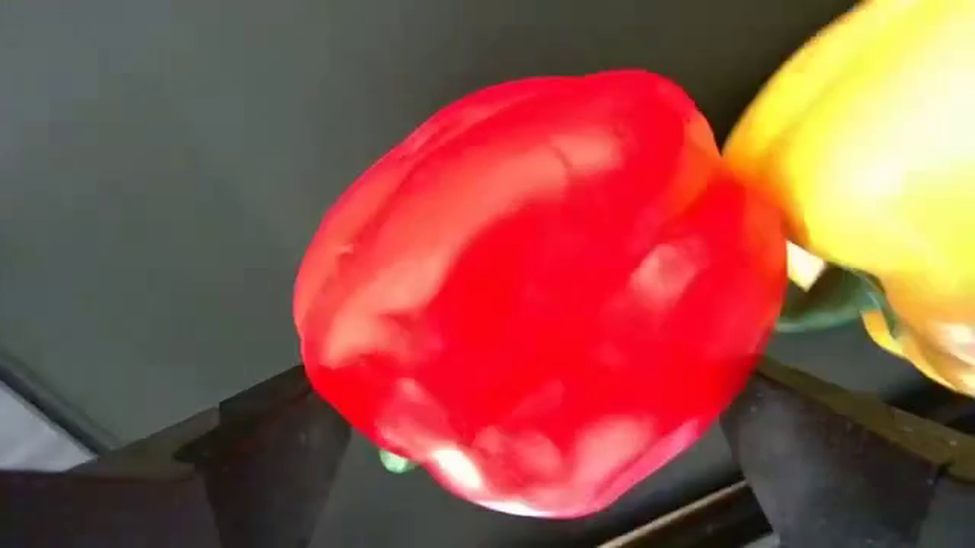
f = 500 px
### What's the left-right and up-down distance between where the gripper is pointing and the yellow pepper located at column 882, row 181? A rough figure will do. Tell me briefly.
55mm to the right and 43mm up, roughly.

### What's the left-right and up-down distance between where the gripper is pointing and the red pepper located at column 532, row 289? A rough figure will do. Tell me briefly.
4mm to the left and 30mm up, roughly.

